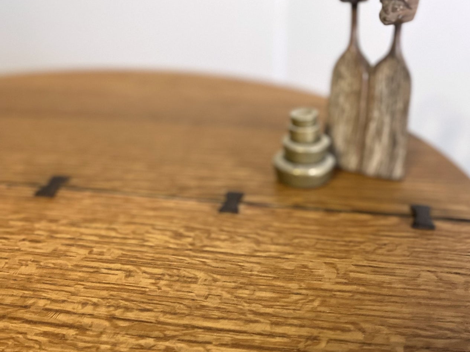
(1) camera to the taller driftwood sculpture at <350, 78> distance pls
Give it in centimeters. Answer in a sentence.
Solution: Seen from the camera, the taller driftwood sculpture at <350, 78> lies at a depth of 75.0 cm.
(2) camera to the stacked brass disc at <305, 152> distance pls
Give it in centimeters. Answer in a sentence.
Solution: Seen from the camera, the stacked brass disc at <305, 152> lies at a depth of 75.7 cm.
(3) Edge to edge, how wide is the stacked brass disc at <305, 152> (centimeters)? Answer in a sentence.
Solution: The breadth of the stacked brass disc at <305, 152> is about 5.4 cm.
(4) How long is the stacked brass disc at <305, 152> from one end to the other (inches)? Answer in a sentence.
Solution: The maximum extent of the stacked brass disc at <305, 152> is roughly 3.1 in.
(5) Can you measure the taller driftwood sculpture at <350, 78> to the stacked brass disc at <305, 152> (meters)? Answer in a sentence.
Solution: The real-world distance between the taller driftwood sculpture at <350, 78> and the stacked brass disc at <305, 152> is approximately 0.083 m.
